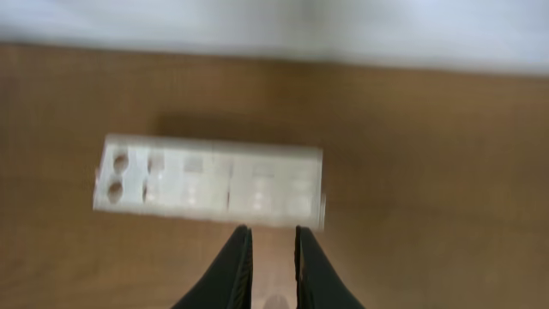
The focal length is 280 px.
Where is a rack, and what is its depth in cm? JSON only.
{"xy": [210, 182], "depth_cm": 22.4}
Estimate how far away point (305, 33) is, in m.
0.311
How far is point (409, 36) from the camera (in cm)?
29.8
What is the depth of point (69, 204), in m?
0.313
